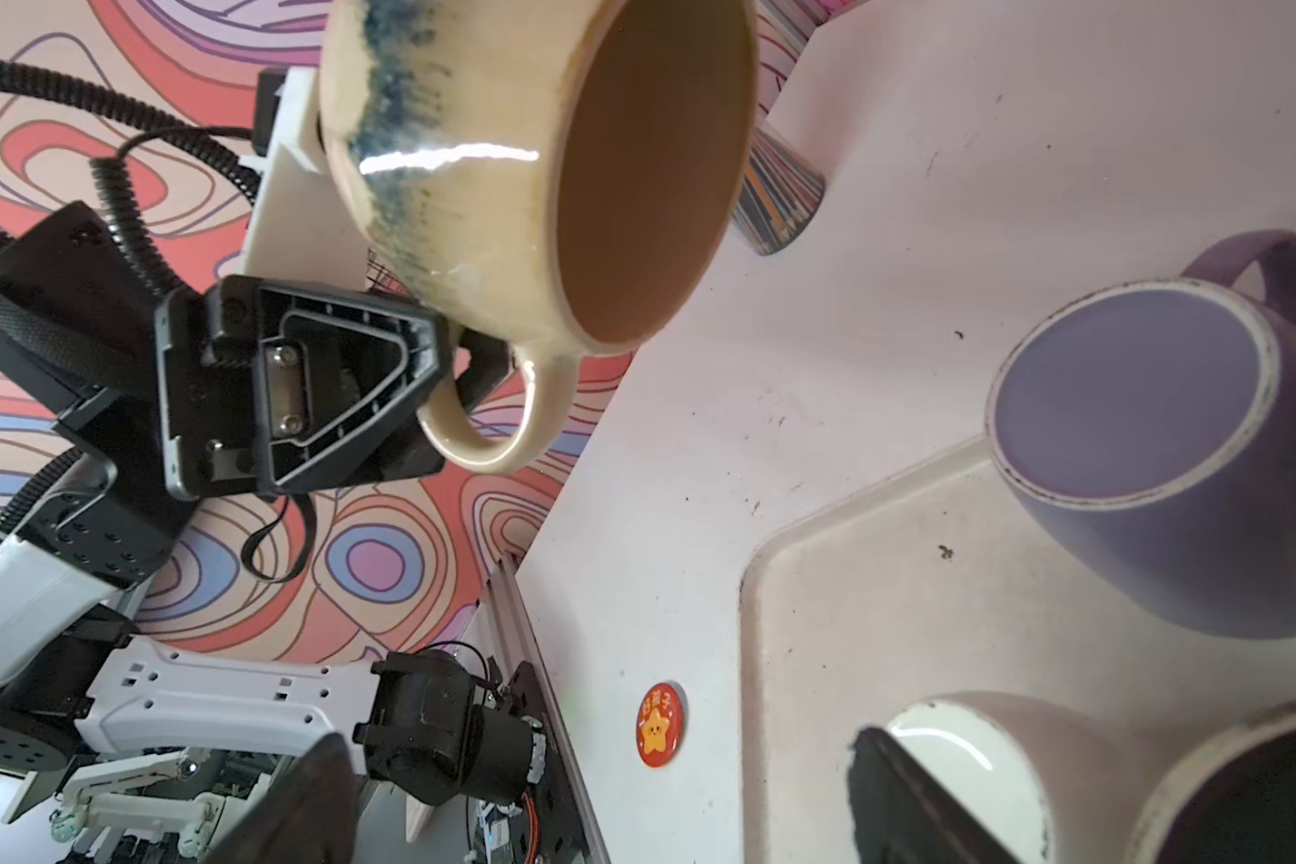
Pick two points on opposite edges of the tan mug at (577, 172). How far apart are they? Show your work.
True span ≈ 10.7 cm
Opposite edges: (331, 172), (741, 172)
Span in the image = 741 - 331 = 410 px
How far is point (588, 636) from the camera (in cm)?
54.6
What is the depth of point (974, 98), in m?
0.426
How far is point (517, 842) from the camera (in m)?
0.475
